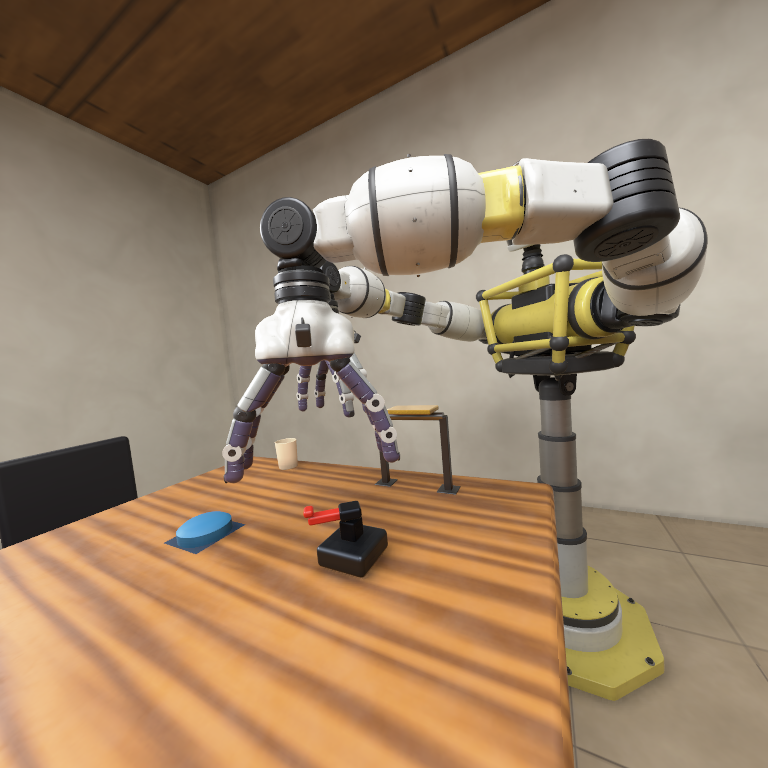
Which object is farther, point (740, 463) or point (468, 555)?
point (740, 463)

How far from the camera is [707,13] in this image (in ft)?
5.27

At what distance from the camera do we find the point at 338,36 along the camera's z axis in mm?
1993

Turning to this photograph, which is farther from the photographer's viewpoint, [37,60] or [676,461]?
[37,60]

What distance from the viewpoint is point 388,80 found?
2.34 metres

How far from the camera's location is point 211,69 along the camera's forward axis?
7.007 feet

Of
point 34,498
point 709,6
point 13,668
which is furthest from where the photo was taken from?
point 709,6

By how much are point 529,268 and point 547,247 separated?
1.19 meters

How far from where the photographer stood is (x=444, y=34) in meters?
2.04

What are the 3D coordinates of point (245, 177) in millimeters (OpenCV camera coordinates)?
(-1416, -2112, 3167)

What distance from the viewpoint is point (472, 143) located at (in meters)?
2.17

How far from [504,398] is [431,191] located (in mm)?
2085

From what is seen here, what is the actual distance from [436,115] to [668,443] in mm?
2704

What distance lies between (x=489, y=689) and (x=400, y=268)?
48.8 centimetres

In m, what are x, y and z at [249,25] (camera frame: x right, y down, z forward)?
(-0.819, -2.182, 1.885)

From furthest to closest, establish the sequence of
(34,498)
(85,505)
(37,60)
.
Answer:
(37,60) > (85,505) > (34,498)

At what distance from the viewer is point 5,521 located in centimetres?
106.1

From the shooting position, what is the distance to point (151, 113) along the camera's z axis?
96.28 inches

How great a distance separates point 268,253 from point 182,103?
1188mm

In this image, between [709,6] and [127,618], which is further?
[709,6]

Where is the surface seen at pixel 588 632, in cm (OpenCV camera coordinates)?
(70.1, 85.2, 106.1)

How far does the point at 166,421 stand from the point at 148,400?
10.02 inches

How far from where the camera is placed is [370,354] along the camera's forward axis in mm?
2728
